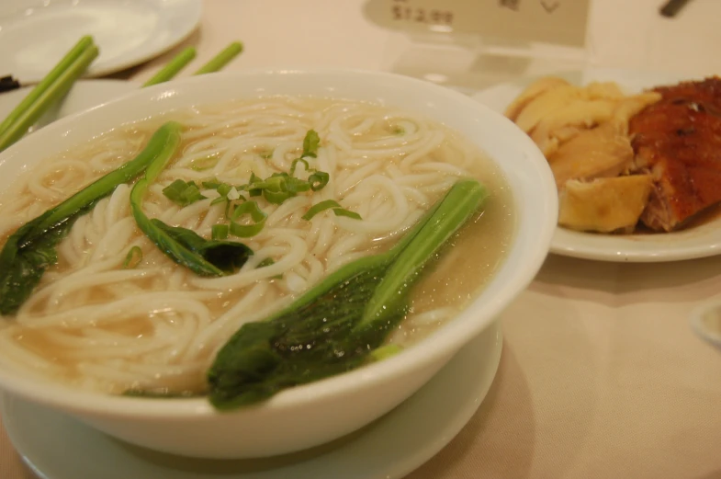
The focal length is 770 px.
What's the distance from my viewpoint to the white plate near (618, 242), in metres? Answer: About 0.367 metres
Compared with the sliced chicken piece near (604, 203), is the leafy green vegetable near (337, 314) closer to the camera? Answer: Yes
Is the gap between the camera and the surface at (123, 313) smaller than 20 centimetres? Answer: No
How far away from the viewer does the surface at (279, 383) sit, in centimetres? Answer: About 23.3 centimetres
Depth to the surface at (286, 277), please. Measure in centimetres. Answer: About 29.2 centimetres
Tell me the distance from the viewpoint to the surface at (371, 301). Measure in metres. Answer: About 0.272 metres
